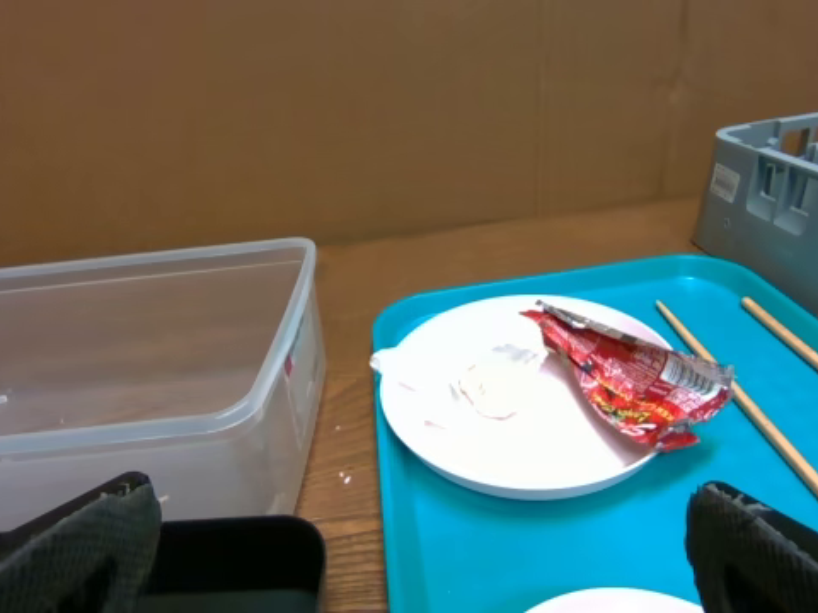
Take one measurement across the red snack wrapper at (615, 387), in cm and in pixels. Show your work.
Actual span ≈ 5.2 cm
Edge pixels: (605, 419), (633, 338)
Apparent span = √((633 − 605)² + (419 − 338)²) = 86 px
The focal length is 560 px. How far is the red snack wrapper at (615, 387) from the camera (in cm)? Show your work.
Depth = focal length × actual span / apparent span = 560 × 5.2 / 86 = 33.9 cm
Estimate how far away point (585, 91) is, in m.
0.553
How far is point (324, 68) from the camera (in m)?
0.531
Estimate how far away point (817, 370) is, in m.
0.351
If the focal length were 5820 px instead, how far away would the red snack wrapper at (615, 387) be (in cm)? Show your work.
Depth = focal length × actual span / apparent span = 5820 × 5.2 / 86 = 351.9 cm
